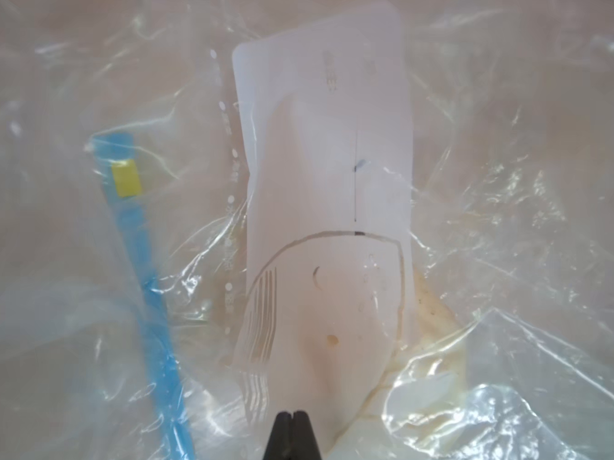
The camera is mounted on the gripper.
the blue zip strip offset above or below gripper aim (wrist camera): 66 mm up
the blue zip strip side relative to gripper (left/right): left
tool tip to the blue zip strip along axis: 74 mm
